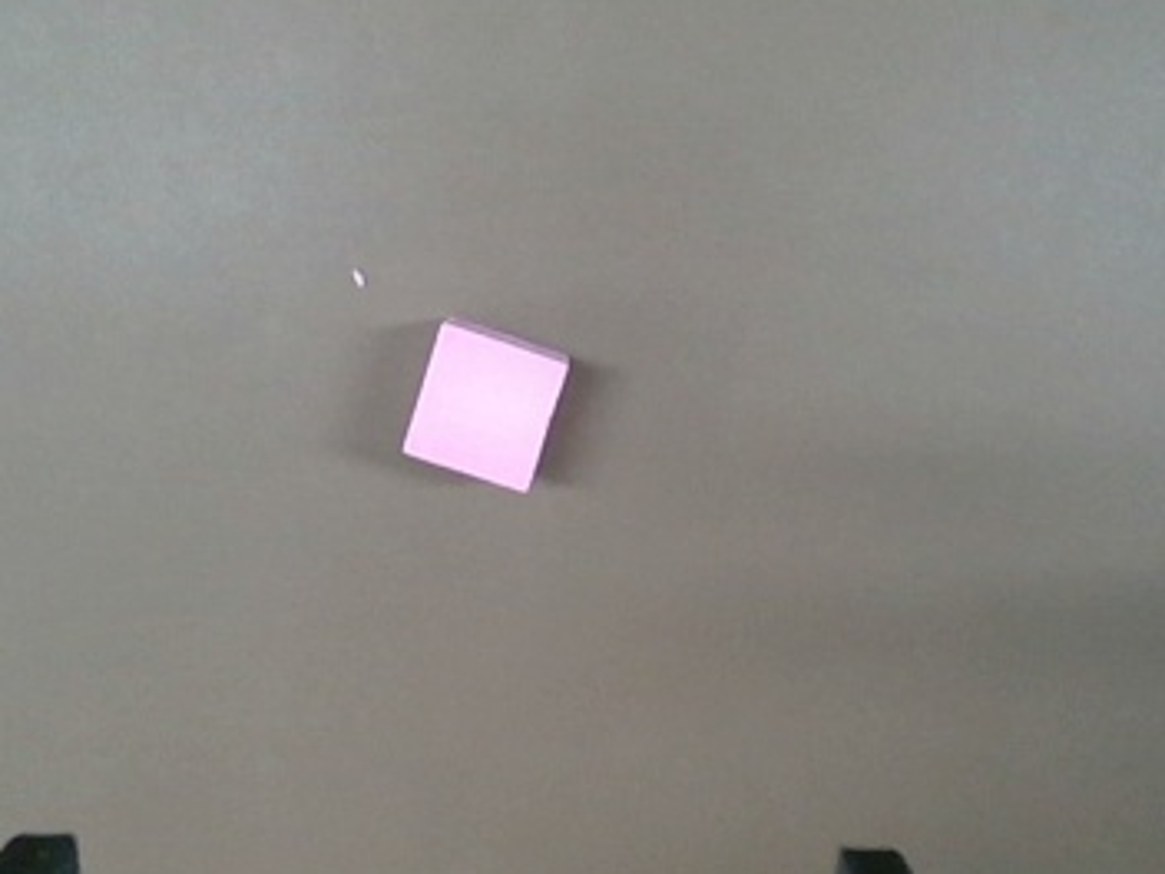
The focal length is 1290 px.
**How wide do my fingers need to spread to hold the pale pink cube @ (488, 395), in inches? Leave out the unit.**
2.3

